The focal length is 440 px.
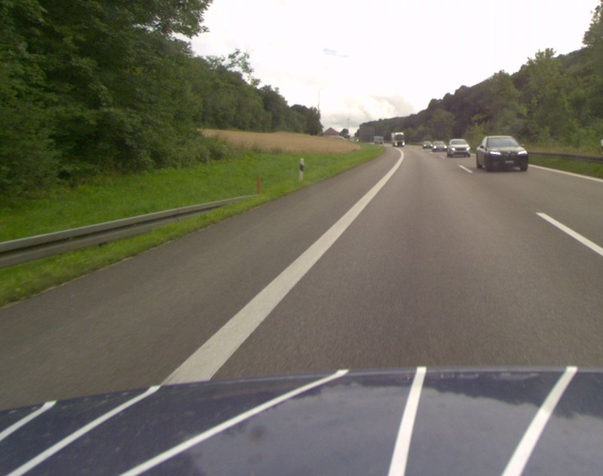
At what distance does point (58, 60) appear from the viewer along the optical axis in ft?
46.3

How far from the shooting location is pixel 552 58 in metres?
61.7

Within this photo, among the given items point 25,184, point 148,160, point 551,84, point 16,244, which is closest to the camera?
point 16,244

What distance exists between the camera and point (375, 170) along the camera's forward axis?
25.0 meters

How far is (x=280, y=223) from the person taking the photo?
33.0 ft

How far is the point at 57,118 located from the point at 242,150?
13747 millimetres

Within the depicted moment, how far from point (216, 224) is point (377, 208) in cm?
374

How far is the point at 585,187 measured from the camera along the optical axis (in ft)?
40.4

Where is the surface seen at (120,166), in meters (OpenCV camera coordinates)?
(-5.84, -2.57, 17.15)

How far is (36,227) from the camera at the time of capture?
1060 cm

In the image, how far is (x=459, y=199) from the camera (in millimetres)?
11568

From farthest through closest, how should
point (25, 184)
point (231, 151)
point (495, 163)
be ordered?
point (231, 151)
point (495, 163)
point (25, 184)

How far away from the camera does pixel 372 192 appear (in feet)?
47.6

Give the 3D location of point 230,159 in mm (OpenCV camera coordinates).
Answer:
(-3374, -4125, 24397)

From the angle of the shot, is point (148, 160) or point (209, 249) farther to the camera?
point (148, 160)

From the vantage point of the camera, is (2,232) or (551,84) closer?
(2,232)

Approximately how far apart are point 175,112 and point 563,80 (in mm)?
65052

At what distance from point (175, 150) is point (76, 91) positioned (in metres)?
5.35

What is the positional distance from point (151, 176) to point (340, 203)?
7.95 metres

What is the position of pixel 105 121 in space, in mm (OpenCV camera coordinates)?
(-5204, -3340, 13873)

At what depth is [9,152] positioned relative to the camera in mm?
11052

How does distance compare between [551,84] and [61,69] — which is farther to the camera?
[551,84]

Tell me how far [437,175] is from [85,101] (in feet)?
42.4
